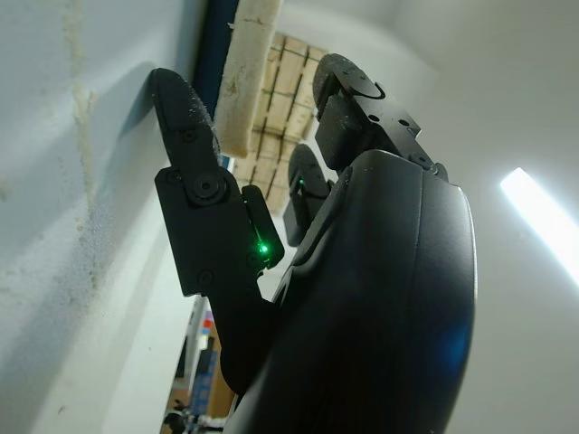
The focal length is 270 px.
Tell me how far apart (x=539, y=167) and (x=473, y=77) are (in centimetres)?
114.7

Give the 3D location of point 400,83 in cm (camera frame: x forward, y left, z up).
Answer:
(343.8, -150.2, 164.6)

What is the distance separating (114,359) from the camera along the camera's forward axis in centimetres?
13.6

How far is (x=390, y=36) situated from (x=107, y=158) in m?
4.102

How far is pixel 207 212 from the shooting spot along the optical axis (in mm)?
76

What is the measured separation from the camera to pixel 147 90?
0.096 meters

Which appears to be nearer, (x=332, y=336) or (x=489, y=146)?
(x=332, y=336)

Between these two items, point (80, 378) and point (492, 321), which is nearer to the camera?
point (80, 378)

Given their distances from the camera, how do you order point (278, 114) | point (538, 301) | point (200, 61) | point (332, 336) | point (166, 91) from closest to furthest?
1. point (332, 336)
2. point (166, 91)
3. point (200, 61)
4. point (538, 301)
5. point (278, 114)

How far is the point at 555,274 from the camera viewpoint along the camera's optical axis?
6.056 feet

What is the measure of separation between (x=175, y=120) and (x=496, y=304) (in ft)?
9.180

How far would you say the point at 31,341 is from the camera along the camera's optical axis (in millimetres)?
64

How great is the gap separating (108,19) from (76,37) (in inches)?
0.51

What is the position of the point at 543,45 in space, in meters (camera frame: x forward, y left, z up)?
(2.079, -2.082, 1.338)

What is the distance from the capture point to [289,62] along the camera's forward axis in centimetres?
287.1

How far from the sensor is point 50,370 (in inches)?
2.97

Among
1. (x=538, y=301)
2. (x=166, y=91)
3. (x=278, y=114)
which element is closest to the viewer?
(x=166, y=91)

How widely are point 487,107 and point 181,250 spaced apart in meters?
3.190

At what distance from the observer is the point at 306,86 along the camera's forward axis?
2.967 metres

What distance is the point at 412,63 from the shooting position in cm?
336.1

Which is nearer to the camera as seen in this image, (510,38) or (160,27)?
(160,27)

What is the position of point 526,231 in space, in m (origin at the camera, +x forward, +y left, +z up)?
(2.035, -1.849, -0.138)

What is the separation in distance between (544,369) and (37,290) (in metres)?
2.807
